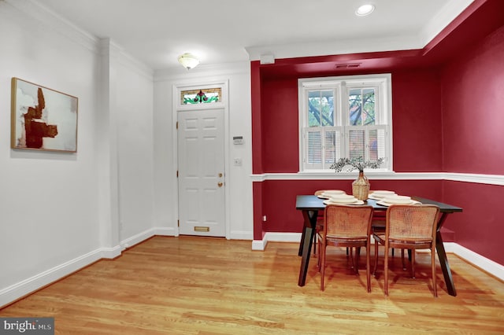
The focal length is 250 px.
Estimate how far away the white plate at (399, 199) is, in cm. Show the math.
Edges: (382, 199), (411, 199)
True size ≈ 30.5 cm
Size in the image = 411 - 382 = 29 px
Distance from the camera = focal length * true size / size in the image = 250 * 30.5 / 29 = 262.9 cm
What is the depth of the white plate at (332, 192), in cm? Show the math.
Edges: (322, 192), (345, 192)
True size ≈ 29.5 cm
Size in the image = 345 - 322 = 23 px
Distance from the camera = focal length * true size / size in the image = 250 * 29.5 / 23 = 320.7 cm
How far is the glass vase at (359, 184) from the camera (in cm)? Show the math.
Edges: (362, 171), (359, 200)
True size ≈ 32.4 cm
Size in the image = sqrt((362 - 359)^2 + (200 - 171)^2) = 29 px
Distance from the camera = focal length * true size / size in the image = 250 * 32.4 / 29 = 279.3 cm
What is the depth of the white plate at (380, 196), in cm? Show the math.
Edges: (369, 194), (393, 196)
True size ≈ 28.1 cm
Size in the image = sqrt((393 - 369)^2 + (196 - 194)^2) = 24 px
Distance from the camera = focal length * true size / size in the image = 250 * 28.1 / 24 = 292.7 cm
